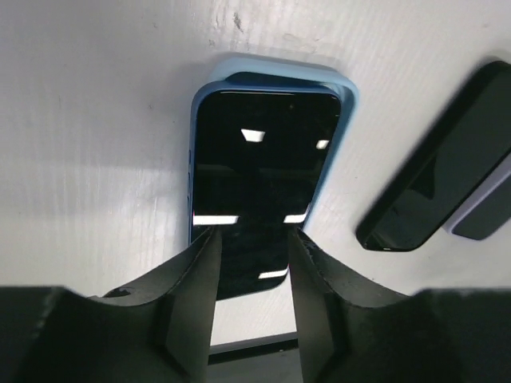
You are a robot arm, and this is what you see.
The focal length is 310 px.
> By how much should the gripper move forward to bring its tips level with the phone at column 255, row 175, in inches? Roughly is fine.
Something like 1 in.
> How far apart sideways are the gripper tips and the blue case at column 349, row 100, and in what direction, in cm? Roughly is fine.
Just about 5 cm right.
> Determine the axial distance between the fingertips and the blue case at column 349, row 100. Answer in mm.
Looks like 51 mm.
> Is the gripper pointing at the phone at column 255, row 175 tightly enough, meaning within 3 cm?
yes
